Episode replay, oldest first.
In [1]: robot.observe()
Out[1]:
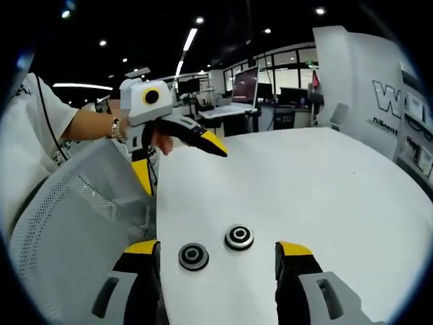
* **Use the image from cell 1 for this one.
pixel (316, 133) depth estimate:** 0.68 meters.
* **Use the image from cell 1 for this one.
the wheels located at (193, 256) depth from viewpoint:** 0.17 meters.
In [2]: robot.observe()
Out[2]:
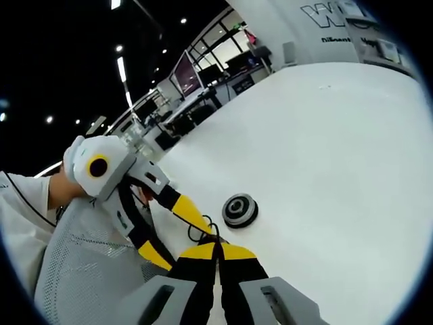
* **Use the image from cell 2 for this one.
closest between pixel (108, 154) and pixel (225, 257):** Pixel (225, 257).
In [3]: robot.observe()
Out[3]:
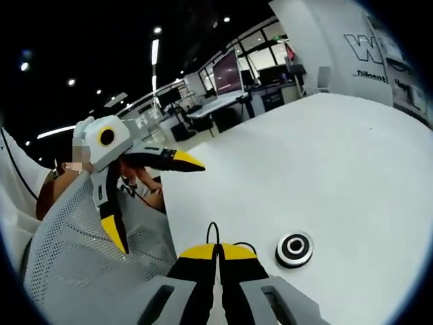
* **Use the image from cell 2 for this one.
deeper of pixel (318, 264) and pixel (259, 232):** Pixel (259, 232).
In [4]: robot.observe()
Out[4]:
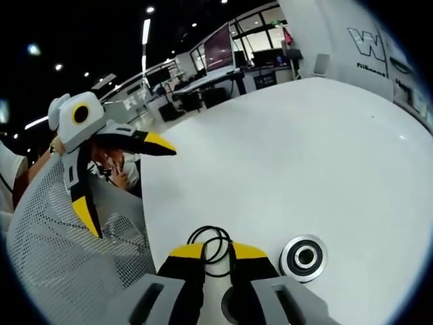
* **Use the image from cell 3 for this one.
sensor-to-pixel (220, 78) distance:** 0.69 meters.
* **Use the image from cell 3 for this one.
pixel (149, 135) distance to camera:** 4.47 meters.
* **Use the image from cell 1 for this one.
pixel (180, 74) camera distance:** 4.17 meters.
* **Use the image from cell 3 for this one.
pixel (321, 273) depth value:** 0.09 meters.
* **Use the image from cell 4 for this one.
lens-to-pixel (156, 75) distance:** 2.51 meters.
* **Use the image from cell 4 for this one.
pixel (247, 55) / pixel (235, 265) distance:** 4.03 meters.
